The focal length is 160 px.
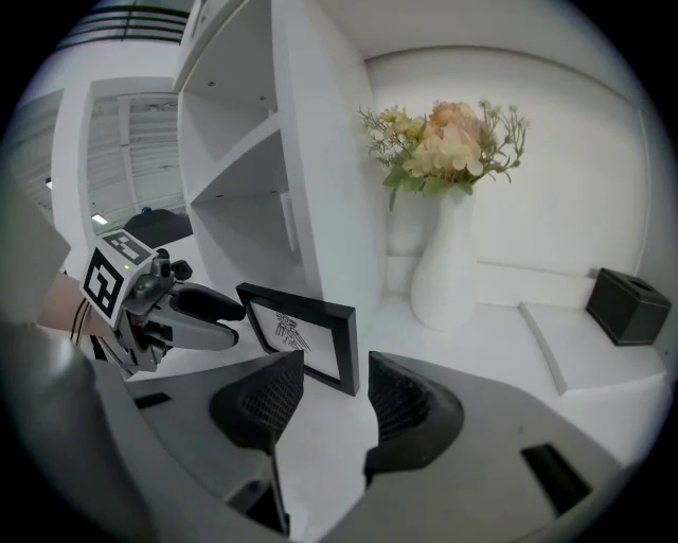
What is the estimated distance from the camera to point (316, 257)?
115 millimetres

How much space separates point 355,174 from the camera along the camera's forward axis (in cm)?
15.5

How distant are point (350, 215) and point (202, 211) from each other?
0.911ft

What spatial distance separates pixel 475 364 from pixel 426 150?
263mm

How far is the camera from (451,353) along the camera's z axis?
0.572 feet

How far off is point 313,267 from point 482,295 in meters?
0.322

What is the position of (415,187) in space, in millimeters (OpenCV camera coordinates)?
(86, -94, 152)

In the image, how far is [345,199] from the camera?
0.144 metres

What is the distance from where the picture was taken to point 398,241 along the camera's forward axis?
305 millimetres

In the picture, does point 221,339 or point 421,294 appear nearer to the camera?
point 221,339

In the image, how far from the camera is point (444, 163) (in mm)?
129

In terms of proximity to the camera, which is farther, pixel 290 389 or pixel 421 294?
pixel 421 294

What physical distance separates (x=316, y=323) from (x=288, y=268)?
34.7 centimetres

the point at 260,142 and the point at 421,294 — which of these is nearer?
the point at 260,142

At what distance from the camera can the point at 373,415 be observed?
0.128 m

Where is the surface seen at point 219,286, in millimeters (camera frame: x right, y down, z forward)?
(-237, 28, 284)

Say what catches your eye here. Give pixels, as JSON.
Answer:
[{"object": "small black box", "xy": [627, 307]}]

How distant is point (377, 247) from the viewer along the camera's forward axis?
250mm
